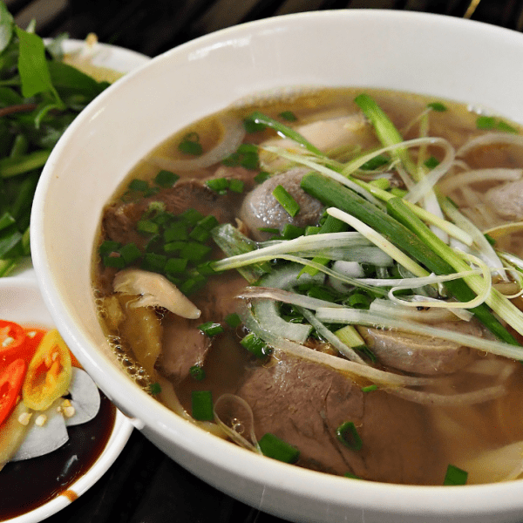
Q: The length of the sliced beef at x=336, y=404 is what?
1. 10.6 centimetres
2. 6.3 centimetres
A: 2
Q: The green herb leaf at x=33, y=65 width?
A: 1.2 centimetres
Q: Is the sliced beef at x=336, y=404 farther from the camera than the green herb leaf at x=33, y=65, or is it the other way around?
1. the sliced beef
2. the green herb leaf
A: 2
